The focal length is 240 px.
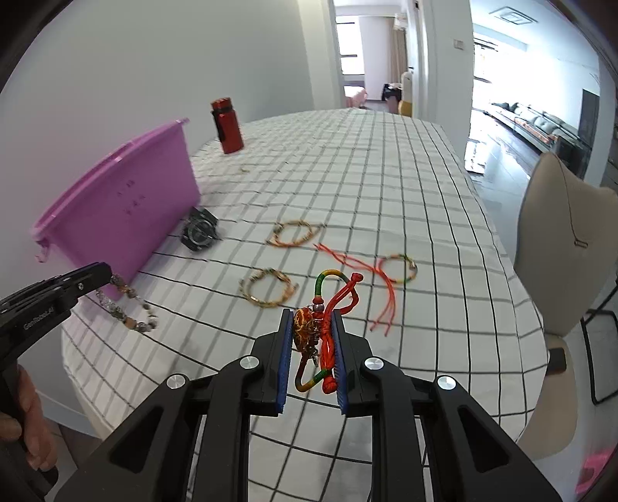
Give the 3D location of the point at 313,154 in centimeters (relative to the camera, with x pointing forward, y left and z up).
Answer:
(55.8, -1.0, 27.7)

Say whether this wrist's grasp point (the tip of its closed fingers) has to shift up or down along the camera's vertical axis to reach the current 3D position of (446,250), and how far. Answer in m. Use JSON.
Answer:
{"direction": "up", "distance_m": 0.055}

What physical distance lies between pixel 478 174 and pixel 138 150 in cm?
294.4

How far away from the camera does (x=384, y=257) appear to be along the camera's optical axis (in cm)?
29.7

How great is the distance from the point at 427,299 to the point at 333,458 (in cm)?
19.5

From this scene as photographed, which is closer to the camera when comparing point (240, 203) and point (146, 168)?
point (146, 168)

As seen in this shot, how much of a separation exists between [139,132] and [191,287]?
0.598m

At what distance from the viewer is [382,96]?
389.0cm

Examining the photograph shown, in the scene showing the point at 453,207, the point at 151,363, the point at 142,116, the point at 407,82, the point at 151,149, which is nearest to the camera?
the point at 151,363

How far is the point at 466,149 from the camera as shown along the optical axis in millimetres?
1680

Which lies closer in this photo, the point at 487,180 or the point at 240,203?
the point at 240,203

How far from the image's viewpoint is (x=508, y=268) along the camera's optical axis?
0.844 ft

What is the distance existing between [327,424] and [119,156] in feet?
1.410

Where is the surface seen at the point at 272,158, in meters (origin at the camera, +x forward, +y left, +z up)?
(0.575, 0.099, 0.275)

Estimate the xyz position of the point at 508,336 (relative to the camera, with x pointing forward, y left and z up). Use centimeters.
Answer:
(19.2, -22.7, -8.4)

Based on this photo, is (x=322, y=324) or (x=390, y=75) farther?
(x=390, y=75)

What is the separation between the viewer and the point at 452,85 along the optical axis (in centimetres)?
130.7

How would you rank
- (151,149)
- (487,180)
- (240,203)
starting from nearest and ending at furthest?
(151,149), (240,203), (487,180)

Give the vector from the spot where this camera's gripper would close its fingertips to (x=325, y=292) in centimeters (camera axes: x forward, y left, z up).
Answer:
(14.3, -1.6, 0.4)

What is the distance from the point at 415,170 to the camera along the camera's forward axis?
1.486 feet

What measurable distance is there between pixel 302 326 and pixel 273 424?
13.5 centimetres

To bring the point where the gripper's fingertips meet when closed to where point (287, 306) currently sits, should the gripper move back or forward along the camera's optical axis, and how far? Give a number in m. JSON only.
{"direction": "forward", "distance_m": 0.137}

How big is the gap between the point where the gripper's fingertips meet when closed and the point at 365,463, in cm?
14.0

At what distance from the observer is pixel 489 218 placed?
32.9cm

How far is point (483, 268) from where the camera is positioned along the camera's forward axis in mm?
260

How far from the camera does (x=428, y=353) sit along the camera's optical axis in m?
0.204

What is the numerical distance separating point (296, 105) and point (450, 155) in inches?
56.88
